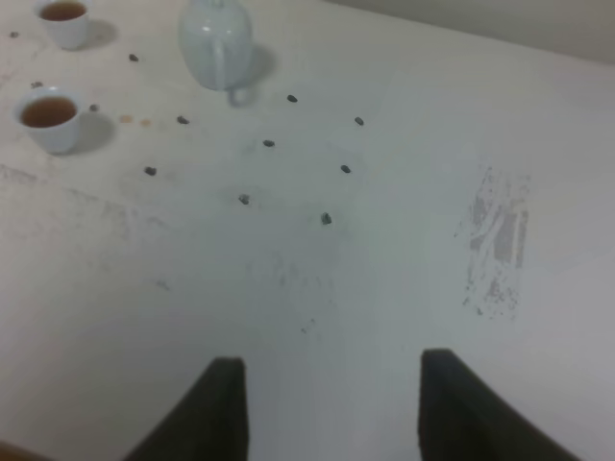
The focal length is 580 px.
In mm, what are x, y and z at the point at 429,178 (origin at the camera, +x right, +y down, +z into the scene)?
(106, -48, 523)

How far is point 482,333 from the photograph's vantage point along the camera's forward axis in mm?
423

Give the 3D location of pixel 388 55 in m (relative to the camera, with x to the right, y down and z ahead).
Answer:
(0.086, -0.193, 0.642)

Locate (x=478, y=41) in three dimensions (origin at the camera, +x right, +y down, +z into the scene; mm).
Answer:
(191, -216, 672)

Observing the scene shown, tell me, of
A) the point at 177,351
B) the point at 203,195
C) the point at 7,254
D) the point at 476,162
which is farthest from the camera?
the point at 476,162

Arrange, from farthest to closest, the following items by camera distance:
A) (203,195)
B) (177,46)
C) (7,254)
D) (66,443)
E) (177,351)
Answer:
1. (177,46)
2. (203,195)
3. (7,254)
4. (177,351)
5. (66,443)

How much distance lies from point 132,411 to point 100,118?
288mm

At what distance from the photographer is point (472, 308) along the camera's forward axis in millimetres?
436

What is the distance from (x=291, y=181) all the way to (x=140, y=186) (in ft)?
0.416

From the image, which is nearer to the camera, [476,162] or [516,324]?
[516,324]

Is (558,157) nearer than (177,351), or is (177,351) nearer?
(177,351)

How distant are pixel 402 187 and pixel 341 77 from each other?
0.163m

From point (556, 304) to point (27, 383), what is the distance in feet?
1.227

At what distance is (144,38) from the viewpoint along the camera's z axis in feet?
2.055

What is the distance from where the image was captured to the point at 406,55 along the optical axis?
0.644 meters

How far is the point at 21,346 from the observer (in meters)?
0.391

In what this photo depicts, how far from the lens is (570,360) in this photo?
41.5 centimetres

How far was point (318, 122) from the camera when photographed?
1.840ft

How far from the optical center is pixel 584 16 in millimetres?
659

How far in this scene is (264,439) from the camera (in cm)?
36.3

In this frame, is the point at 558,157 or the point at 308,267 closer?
the point at 308,267

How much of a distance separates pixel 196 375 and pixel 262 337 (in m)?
0.051

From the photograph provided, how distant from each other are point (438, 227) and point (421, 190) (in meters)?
0.042
